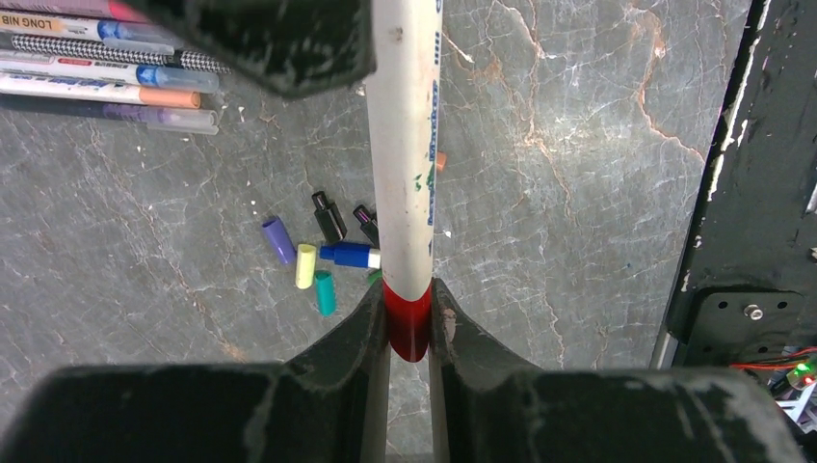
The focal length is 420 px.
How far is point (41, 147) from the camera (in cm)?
26.6
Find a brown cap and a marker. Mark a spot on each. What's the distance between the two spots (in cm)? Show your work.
Brown cap: at (157, 96), depth ≈ 24.0 cm
Marker: at (32, 86), depth ≈ 24.0 cm
Difference in the image plane ≈ 7.2 cm
Depth difference = 24.0 - 24.0 = 0.0 cm
Distance = √(difference in the image plane² + depth difference²) = √(7.2² + 0.0²) = 7.2 cm
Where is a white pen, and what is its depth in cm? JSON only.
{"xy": [126, 36], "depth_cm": 22.7}
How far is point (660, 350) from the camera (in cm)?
32.1
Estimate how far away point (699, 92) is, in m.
0.239
